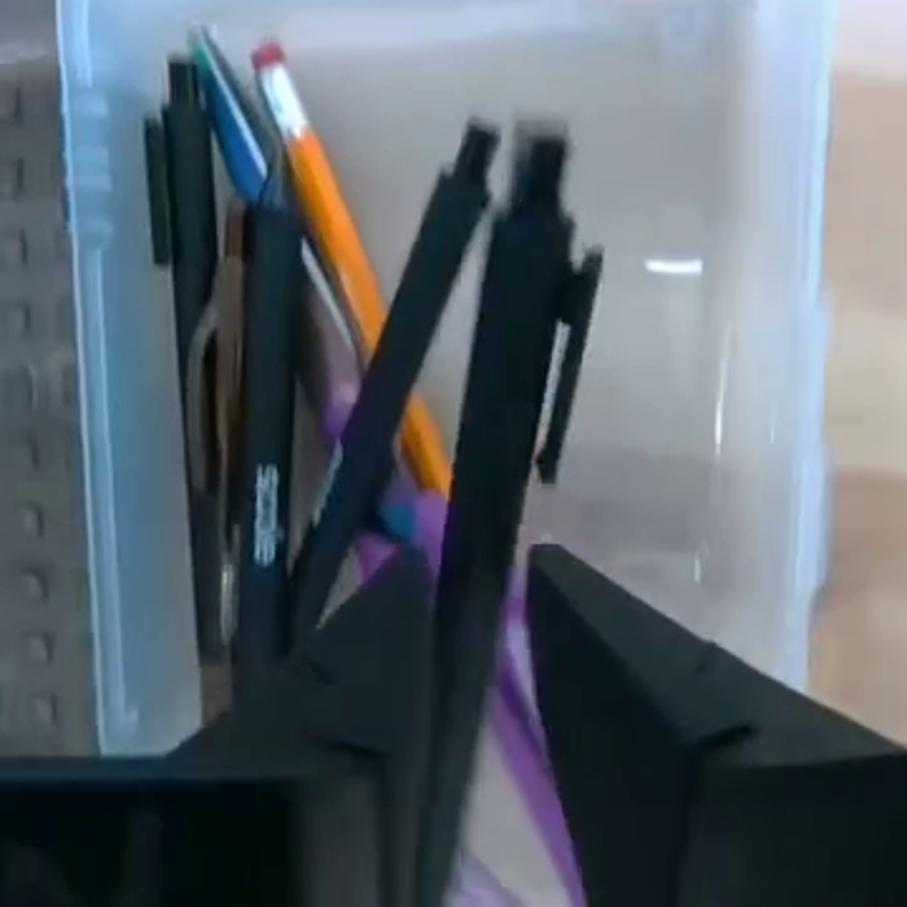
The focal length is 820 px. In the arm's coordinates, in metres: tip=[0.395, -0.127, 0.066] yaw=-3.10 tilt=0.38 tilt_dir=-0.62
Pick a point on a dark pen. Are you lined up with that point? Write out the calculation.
Dark pen: at (495, 432)
Where the gripper would land: (568, 497)
Error right in the picture ≈ -0.004 m
Error up in the picture ≈ 0.019 m
Picture right, in the arm's axes = (cos(yaw), sin(yaw)) = (cos(-3.10), sin(-3.10)) = (-0.999, -0.042)
Picture up, in the arm's axes = (-sin(yaw), cos(yaw)) = (0.042, -0.999)
Move = error right × picture right + error up × picture up = -0.004 × (-0.999, -0.042) + 0.019 × (0.042, -0.999) = (0.005, -0.019) m
Goal = tip + move = (0.395, -0.127) + (0.005, -0.019) = (0.400, -0.146) m
Length of the move = √(0.005² + (-0.019)²) = 0.01965 m
Lined up (within 0.02 m)? 0.01965 < 0.02, so yes
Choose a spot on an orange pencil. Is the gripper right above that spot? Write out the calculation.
Orange pencil: at (346, 278)
Where the gripper would land: (568, 497)
Error right in the picture ≈ -0.046 m
Error up in the picture ≈ 0.047 m
Picture right, in the arm's axes = (cos(yaw), sin(yaw)) = (cos(-3.10), sin(-3.10)) = (-0.999, -0.042)
Picture up, in the arm's axes = (-sin(yaw), cos(yaw)) = (0.042, -0.999)
Move = error right × picture right + error up × picture up = -0.046 × (-0.999, -0.042) + 0.047 × (0.042, -0.999) = (0.048, -0.045) m
Goal = tip + move = (0.395, -0.127) + (0.048, -0.045) = (0.443, -0.172) m
Length of the move = √(0.048² + (-0.045)²) = 0.066 m
Lined up (within 0.02 m)? 0.066 ≥ 0.02, so no
